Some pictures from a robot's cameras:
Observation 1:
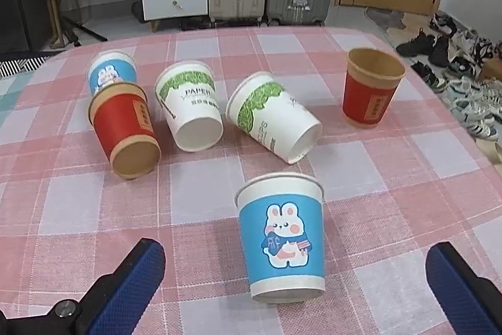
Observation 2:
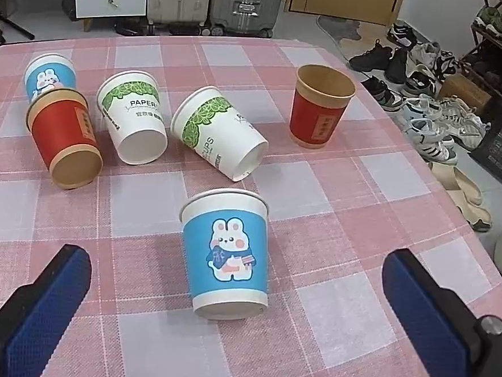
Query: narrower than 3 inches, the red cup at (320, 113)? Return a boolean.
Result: true
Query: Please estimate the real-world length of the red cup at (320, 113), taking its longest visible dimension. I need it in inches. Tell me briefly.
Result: I'd say 4.1 inches.
